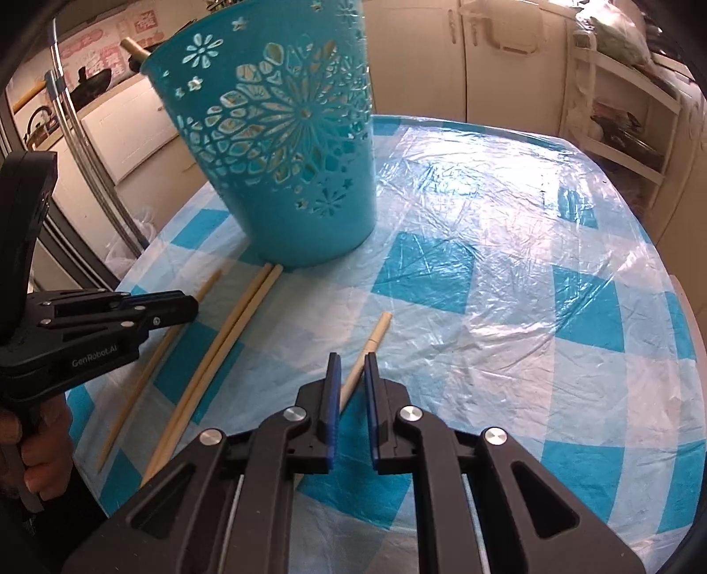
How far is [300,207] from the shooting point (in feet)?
0.450

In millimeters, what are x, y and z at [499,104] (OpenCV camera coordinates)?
(524, -686, 683)

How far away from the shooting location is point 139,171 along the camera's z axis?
737 millimetres

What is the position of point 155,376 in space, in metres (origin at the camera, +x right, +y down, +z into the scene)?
(-0.135, 0.055, 0.143)

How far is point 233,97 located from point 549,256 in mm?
201

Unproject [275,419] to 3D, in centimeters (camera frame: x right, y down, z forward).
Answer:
(-2.4, 3.8, 7.4)

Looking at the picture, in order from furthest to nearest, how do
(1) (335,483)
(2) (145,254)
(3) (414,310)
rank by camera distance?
(2) (145,254)
(3) (414,310)
(1) (335,483)

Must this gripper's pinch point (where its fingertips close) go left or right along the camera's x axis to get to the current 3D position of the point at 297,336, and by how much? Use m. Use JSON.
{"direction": "left", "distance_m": 0.032}

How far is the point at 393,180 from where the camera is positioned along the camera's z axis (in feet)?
0.733

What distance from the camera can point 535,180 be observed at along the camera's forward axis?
0.653 ft

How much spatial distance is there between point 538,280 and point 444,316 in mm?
69

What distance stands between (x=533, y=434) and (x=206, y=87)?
205 mm

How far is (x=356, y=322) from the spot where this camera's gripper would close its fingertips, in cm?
2.8

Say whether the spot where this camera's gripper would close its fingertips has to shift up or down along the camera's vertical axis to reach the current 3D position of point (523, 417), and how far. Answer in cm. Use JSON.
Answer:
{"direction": "down", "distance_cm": 2.0}

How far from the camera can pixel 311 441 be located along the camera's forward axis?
0.231 feet

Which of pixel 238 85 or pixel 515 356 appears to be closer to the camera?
pixel 238 85

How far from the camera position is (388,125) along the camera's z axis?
30.1cm

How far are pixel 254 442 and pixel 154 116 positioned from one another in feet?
4.057

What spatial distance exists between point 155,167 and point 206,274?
106.3 centimetres

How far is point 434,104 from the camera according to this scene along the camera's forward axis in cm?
80.8

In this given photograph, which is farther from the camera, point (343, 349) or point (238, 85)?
point (343, 349)

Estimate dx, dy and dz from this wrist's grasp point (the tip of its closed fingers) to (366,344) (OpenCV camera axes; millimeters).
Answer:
(5, -12, 8)

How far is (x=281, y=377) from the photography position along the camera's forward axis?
0.133 metres

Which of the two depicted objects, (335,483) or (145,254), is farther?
(145,254)

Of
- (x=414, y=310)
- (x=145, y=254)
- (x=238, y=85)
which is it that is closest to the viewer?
(x=238, y=85)

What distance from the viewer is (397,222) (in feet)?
0.621

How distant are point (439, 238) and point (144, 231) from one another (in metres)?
0.820
